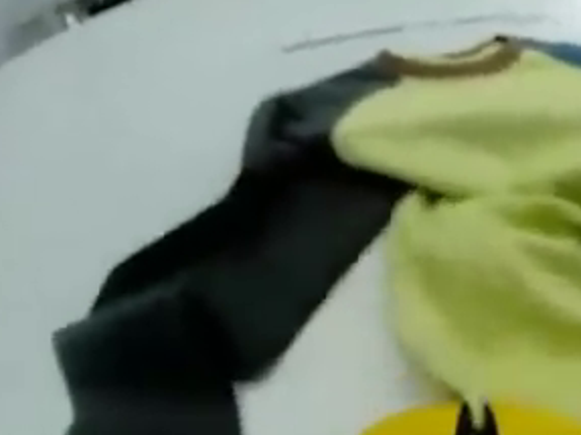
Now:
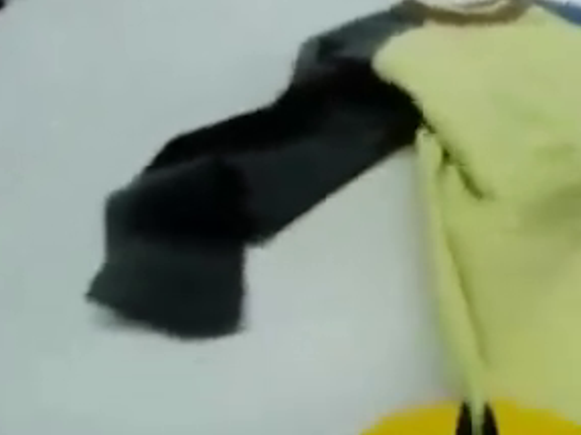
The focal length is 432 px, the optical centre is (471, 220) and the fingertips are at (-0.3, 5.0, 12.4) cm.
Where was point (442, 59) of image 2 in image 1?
[425, 118]
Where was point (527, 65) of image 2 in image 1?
[524, 115]
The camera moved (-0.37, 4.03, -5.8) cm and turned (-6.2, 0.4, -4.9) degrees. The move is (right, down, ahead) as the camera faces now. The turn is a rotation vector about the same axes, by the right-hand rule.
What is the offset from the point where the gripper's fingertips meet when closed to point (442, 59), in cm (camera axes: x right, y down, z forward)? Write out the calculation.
Same point in image 1: (425, 118)
Lens distortion: too large to triangulate
Estimated depth ≈ 26.7 cm
Right of the camera ≈ -1.9 cm
Down from the camera ≈ -10.5 cm
Offset = (right, down, depth) - fingertips = (-1.9, -10.5, 26.7) - (-0.3, 5.0, 12.4) = (-1.6, -15.5, 14.3) cm
If I closed now, would that point be between the fingertips? no
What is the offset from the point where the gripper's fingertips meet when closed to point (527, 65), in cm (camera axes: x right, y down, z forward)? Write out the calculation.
Same point in image 1: (524, 115)
Lens distortion: too large to triangulate
Estimated depth ≈ 27.8 cm
Right of the camera ≈ 3.8 cm
Down from the camera ≈ -10.5 cm
Offset = (right, down, depth) - fingertips = (3.8, -10.5, 27.8) - (-0.3, 5.0, 12.4) = (4.1, -15.5, 15.4) cm
If I closed now, would that point be between the fingertips? no
